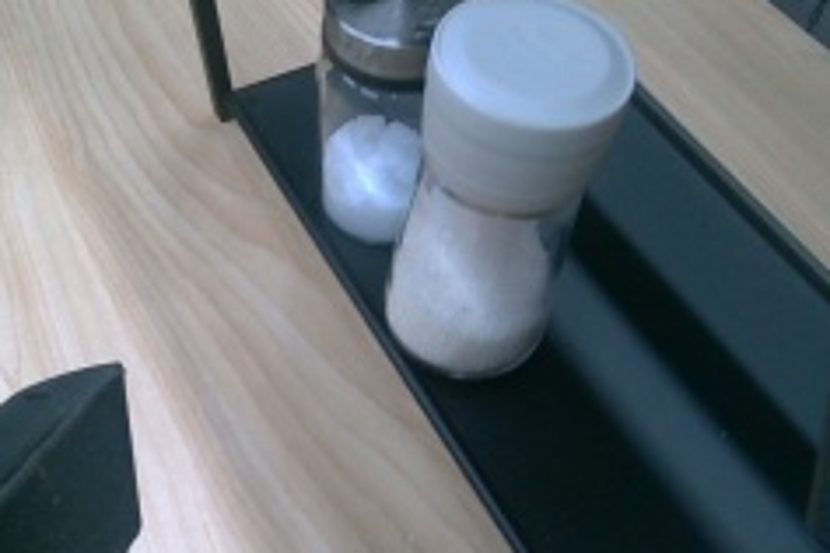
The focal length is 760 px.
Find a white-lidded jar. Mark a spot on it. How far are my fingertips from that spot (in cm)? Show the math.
Where the fingertips would meet: at (458, 385), depth ~ 11.2 cm
White-lidded jar: at (530, 78), depth ~ 21.0 cm
Forward = object depth - fingertip depth = 21.0 - 11.2 = 9.8 cm
Right of the fingertips ~ 2.8 cm
Down from the fingertips ~ -7.9 cm
Straight-line distance = sqrt(forward**2 + right**2 + down**2) = sqrt(9.8**2 + 2.8**2 + (-7.9)**2) = 12.9 cm
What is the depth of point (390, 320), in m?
0.314
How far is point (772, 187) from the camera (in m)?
0.406
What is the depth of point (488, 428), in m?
0.314
